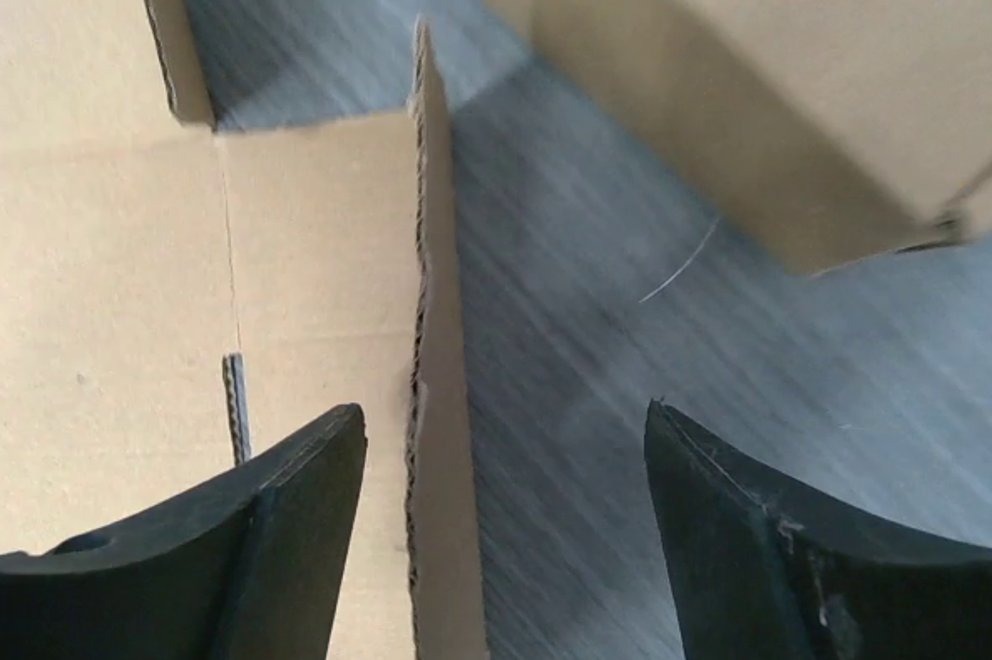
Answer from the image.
is the cardboard seen at <154, 244> left of the jaws
(Y/N)
Y

Tell me how far into the scene the cardboard seen at <154, 244> sits, measured from the camera. (Unit: cm) Digits only.
18.5

